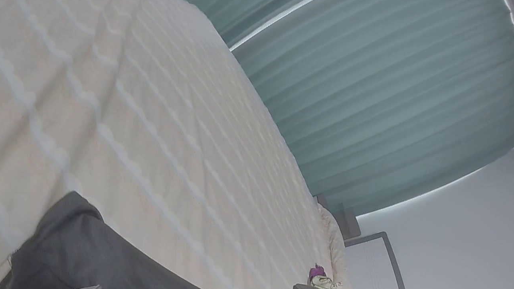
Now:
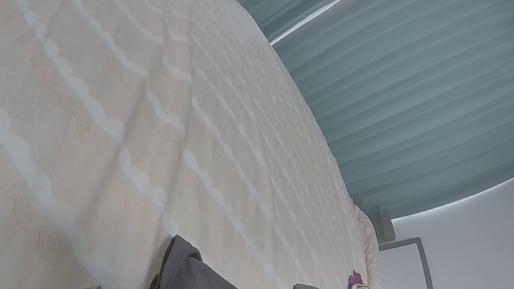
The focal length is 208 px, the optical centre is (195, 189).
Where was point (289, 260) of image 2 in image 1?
[226, 242]
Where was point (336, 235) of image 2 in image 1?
[292, 227]
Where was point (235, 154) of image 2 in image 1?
[161, 133]
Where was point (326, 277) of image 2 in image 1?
[278, 265]
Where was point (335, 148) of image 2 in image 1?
[296, 148]
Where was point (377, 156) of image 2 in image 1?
[338, 155]
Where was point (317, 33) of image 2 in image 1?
[276, 38]
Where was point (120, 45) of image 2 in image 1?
[52, 35]
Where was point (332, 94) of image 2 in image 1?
[291, 96]
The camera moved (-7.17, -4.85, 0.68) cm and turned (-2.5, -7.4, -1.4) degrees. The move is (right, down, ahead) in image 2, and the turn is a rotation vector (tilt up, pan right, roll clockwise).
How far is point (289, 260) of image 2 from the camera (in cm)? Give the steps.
In image 1: (226, 242)
Lens distortion: too large to triangulate
Depth ≈ 34.2 cm
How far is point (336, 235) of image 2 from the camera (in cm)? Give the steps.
In image 1: (292, 227)
Lens distortion: too large to triangulate
Depth ≈ 65.8 cm
